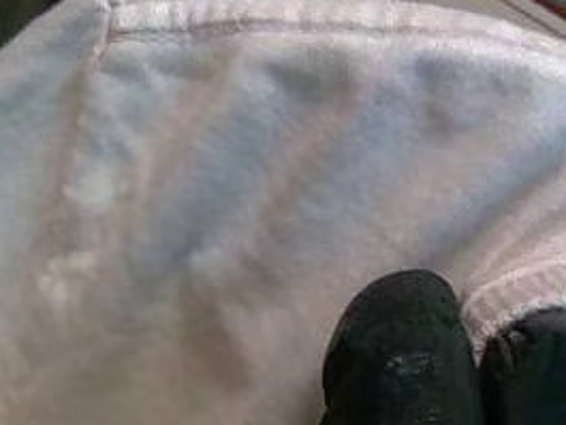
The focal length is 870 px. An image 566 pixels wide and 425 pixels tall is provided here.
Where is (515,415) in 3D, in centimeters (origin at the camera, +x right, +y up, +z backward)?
(1.9, -1.7, -6.8)

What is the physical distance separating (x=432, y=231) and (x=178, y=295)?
3.8cm

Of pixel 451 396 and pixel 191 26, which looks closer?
pixel 451 396

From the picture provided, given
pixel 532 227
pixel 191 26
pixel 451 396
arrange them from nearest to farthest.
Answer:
pixel 451 396 < pixel 532 227 < pixel 191 26

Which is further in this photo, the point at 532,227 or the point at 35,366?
the point at 35,366

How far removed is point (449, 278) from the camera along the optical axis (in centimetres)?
10.2

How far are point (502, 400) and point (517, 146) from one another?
1.68 inches

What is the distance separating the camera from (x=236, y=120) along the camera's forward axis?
0.12 meters

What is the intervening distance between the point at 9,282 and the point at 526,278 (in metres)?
0.09

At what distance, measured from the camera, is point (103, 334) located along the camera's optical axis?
13.0 centimetres

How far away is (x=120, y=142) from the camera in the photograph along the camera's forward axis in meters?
0.13

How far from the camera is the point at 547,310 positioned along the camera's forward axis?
82mm

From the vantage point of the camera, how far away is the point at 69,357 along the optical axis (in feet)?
0.44

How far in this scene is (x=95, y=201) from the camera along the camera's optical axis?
0.434 ft

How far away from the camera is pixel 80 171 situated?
13.4 centimetres

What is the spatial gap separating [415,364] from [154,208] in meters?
0.06

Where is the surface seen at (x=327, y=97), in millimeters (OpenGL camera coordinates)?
(6, 15, -116)

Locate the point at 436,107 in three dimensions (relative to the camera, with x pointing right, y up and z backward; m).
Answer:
(0.020, 0.013, -0.110)

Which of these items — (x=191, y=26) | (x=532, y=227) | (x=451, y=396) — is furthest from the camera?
(x=191, y=26)

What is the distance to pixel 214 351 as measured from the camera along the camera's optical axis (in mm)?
119

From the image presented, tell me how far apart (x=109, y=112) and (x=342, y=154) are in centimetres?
3.8

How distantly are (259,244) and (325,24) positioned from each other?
0.102ft
